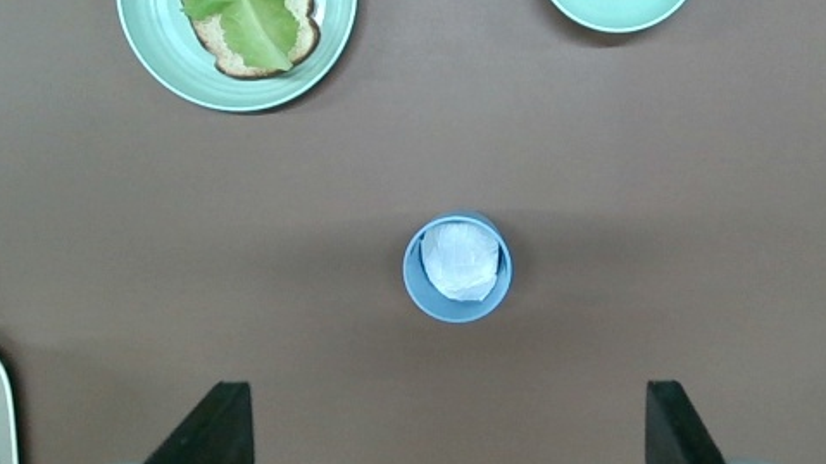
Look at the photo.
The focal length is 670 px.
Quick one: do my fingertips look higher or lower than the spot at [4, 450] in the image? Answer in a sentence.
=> The fingertips are higher in the image.
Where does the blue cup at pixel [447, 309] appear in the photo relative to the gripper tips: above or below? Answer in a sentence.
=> The blue cup at pixel [447, 309] appears above the gripper tips in the photo.
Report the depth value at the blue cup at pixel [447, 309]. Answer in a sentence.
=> Its depth is about 542 millimetres.
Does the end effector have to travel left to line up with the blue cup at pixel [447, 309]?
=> yes
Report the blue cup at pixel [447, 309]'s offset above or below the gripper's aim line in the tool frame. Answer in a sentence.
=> Move the gripper 105 millimetres down.
